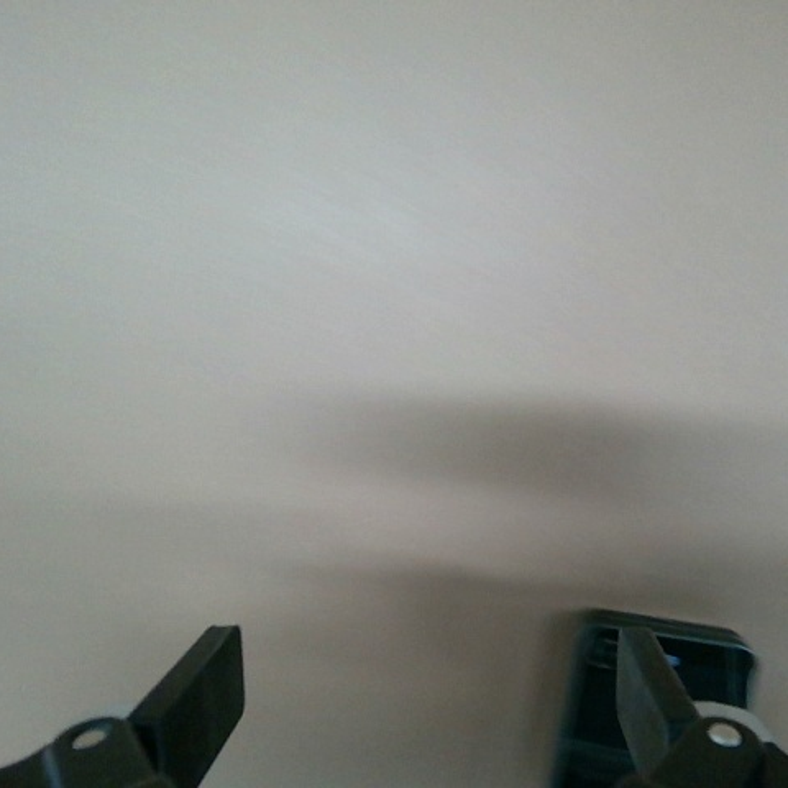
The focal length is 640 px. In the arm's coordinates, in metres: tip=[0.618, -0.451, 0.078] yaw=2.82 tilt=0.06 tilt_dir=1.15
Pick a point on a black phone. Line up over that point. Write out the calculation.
Black phone: at (595, 706)
Spot straight below the gripper: (447, 523)
Offset right in the image ≈ 0.054 m
Offset up in the image ≈ -0.062 m
Image right, in the arm's axes = (cos(yaw), sin(yaw)) = (cos(2.82), sin(2.82)) = (-0.949, 0.316)
Image up, in the arm's axes = (-sin(yaw), cos(yaw)) = (-0.316, -0.949)
Move = offset right · image right + offset up · image up = 0.054 · (-0.949, 0.316) + (-0.062) · (-0.316, -0.949) = (-0.032, 0.076) m
Goal = tip + move = (0.618, -0.451) + (-0.032, 0.076) = (0.586, -0.375) m
Distance to move = √((-0.032)² + 0.076²) = 0.082 m
Lined up to begin with (within 0.02 m)? 0.082 ≥ 0.02, so no
